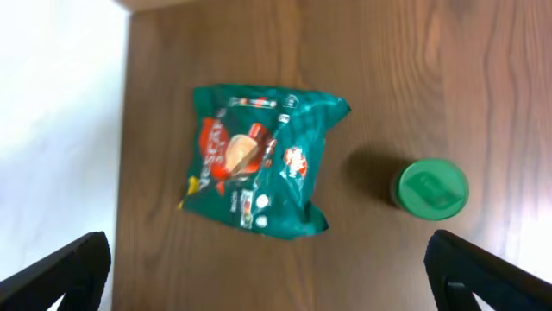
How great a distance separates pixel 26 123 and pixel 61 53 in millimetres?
121

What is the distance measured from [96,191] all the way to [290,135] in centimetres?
35.3

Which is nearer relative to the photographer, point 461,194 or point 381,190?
point 461,194

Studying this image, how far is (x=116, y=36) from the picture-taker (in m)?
0.514

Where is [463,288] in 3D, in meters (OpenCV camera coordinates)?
(0.057, 0.040, 0.083)

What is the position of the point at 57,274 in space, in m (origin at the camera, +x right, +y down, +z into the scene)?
(-0.055, 0.031, 0.071)

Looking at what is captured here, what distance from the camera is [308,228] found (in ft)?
1.089

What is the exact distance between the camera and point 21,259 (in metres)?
0.363

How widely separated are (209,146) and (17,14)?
0.982ft

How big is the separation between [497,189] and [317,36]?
316 mm

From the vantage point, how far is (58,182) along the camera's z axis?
408 millimetres

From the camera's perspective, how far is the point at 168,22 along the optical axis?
1.665 ft

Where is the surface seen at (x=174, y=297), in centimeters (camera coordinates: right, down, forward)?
(-16.1, 23.4, 45.3)

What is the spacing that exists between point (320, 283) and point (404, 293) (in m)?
0.108

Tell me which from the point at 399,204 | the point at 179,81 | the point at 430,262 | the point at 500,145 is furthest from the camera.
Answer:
the point at 179,81

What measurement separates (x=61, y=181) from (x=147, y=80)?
0.218 m

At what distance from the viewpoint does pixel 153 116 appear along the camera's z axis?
0.498 metres

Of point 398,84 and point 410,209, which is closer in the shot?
point 410,209

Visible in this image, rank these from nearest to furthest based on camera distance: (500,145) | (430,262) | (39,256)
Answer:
(430,262) → (500,145) → (39,256)

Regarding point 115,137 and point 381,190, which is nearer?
point 381,190

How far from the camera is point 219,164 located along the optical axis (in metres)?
0.376

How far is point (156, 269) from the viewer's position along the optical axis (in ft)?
1.534

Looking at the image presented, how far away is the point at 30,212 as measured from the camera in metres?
0.372
